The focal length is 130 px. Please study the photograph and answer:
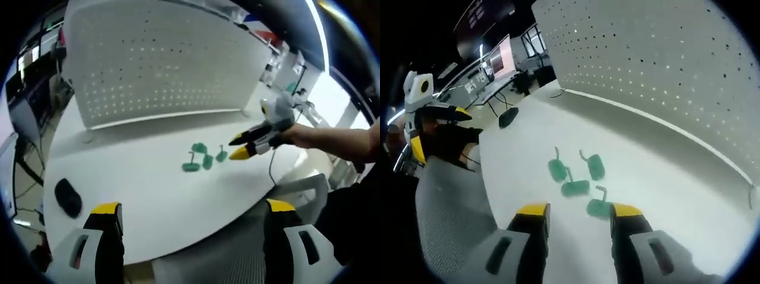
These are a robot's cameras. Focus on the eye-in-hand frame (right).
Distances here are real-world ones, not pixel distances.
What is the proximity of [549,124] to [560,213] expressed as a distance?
0.222m

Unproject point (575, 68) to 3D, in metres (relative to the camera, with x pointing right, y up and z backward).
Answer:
(-0.007, 0.218, -0.308)

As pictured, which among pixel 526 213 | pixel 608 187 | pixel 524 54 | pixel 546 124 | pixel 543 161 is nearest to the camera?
pixel 526 213

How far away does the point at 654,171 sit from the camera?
6.63 inches

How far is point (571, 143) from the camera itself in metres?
0.252

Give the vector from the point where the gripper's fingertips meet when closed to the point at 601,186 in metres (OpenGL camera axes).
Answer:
(0.024, -0.007, -0.050)

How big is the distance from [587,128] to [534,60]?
4.922m

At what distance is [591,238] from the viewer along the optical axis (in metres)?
0.130

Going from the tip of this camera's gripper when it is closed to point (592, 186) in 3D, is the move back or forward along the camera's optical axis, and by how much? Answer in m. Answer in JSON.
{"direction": "forward", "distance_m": 0.054}

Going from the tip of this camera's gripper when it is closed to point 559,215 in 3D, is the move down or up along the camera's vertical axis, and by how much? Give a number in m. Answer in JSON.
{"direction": "down", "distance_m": 0.048}

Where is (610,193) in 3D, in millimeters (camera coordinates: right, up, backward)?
(46, -70, -168)

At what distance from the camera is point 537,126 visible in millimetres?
325

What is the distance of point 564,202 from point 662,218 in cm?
14.5

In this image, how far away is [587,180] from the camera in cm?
19.0

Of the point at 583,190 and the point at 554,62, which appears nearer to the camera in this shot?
the point at 583,190

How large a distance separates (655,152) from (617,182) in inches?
3.49

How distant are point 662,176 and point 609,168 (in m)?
0.089

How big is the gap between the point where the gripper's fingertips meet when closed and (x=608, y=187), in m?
0.058

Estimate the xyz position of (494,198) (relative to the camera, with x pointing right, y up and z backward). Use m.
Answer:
(-0.177, -0.113, -0.205)

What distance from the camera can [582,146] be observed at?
240mm

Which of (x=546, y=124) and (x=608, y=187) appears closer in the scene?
(x=608, y=187)

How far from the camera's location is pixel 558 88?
473 mm

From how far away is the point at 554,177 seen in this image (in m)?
0.208

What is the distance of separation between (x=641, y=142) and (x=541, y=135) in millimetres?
222

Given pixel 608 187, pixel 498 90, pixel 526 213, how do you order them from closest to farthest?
pixel 526 213
pixel 608 187
pixel 498 90

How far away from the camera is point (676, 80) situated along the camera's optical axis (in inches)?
5.51

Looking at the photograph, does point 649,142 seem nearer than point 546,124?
Yes
